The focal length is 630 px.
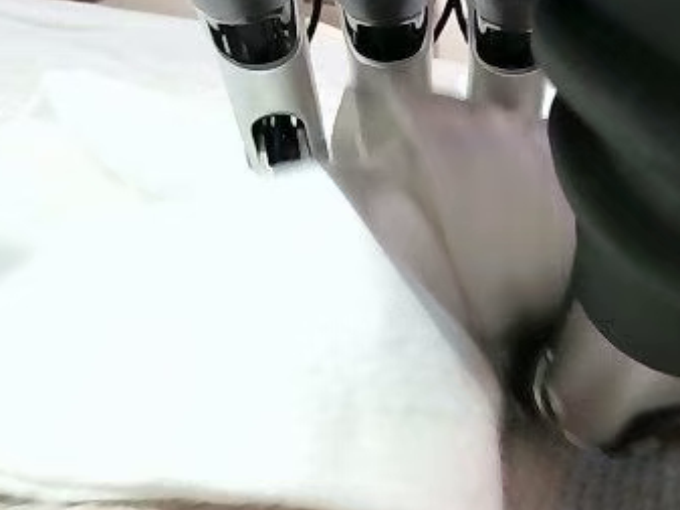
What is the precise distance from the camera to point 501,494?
72 mm

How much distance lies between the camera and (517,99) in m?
0.125

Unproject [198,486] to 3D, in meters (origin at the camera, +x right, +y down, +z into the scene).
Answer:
(-0.015, 0.025, 0.068)

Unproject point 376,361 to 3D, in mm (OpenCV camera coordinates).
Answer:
(5, 13, 76)

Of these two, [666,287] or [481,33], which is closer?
[666,287]

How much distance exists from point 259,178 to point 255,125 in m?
0.053

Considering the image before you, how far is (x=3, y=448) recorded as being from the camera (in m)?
0.081

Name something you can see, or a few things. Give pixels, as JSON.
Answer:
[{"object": "white cloth", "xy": [142, 347]}]

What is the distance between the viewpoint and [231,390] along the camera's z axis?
7.8 cm

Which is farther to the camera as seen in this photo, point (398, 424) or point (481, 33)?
point (481, 33)

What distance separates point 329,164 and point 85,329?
42 millimetres

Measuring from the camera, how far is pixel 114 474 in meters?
0.072

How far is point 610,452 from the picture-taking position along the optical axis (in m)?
0.091

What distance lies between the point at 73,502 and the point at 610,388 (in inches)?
2.56

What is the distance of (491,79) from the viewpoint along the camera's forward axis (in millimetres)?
126

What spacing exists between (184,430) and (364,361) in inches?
0.88

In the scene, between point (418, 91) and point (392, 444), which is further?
point (418, 91)

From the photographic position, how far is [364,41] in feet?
0.442
